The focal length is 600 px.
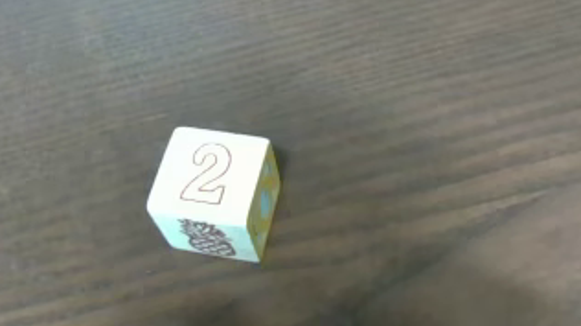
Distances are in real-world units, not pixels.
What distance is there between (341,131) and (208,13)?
0.263 feet

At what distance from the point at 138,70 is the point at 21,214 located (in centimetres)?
6.9

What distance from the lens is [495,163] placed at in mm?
202

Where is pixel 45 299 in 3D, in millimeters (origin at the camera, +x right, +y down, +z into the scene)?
(-79, 44, 194)

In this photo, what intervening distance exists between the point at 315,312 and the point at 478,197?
66 millimetres

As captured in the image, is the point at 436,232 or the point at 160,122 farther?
the point at 160,122

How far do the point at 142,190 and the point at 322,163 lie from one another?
0.208 feet

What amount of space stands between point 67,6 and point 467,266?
0.20m

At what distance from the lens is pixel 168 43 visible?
0.24 m

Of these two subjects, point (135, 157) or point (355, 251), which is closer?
point (355, 251)

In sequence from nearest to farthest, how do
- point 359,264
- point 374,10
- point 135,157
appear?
point 359,264, point 135,157, point 374,10

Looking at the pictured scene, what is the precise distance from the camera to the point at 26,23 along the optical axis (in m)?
0.26

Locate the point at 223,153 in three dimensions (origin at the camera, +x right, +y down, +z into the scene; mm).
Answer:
(-20, -3, 180)

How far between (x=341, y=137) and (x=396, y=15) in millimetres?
61

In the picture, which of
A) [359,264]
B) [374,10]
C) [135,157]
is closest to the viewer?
[359,264]

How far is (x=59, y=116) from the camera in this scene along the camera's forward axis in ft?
0.76

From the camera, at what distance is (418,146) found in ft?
0.68

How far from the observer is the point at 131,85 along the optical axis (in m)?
0.24

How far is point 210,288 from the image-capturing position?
19.0 centimetres

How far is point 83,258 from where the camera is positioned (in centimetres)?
20.0

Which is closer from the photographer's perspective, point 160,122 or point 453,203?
point 453,203

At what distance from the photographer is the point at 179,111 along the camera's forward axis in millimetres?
227

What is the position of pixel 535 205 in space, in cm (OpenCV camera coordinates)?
(8.1, 1.4, 19.3)
